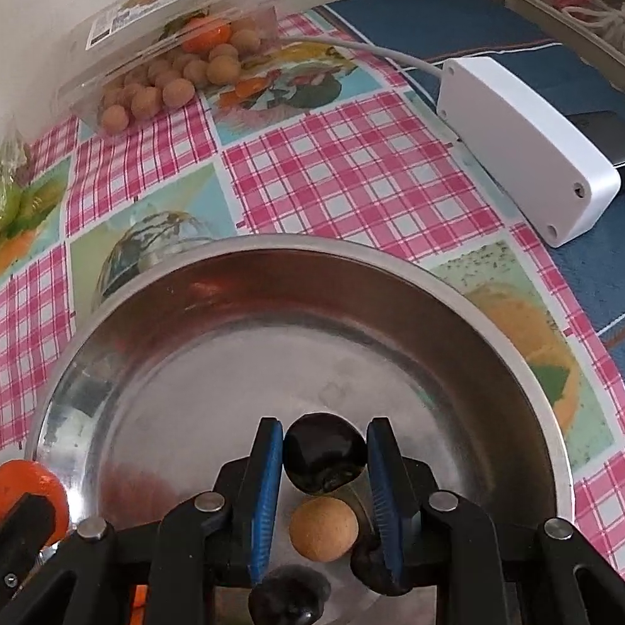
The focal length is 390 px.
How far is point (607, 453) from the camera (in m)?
0.13
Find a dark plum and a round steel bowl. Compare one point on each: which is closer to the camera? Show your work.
Dark plum: pixel (323, 450), depth ≈ 12.1 cm
Round steel bowl: pixel (235, 331), depth ≈ 17.7 cm
Depths: 12.1 < 17.7
Answer: dark plum
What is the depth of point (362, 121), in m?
0.22
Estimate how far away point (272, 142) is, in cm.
22.0
